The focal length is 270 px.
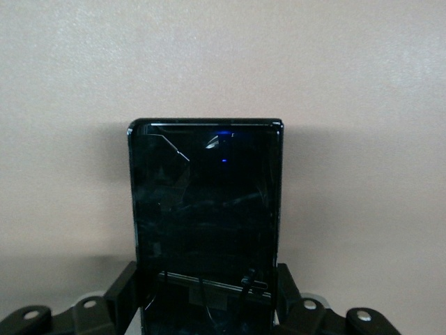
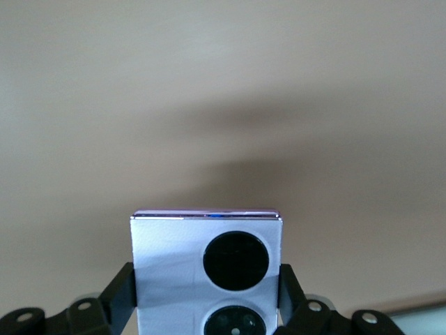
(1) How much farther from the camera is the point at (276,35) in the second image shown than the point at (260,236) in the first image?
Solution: 11.1 cm
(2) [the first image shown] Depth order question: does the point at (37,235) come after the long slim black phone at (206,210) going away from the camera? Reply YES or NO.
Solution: YES
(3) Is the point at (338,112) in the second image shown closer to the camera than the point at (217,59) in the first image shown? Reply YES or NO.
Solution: NO
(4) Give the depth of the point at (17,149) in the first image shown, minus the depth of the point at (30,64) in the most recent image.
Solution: -10.9 cm
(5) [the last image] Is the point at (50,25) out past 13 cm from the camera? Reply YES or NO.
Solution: YES
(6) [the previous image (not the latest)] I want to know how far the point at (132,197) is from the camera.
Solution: 12.6 cm
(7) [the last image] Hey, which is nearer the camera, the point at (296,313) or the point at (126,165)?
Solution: the point at (296,313)
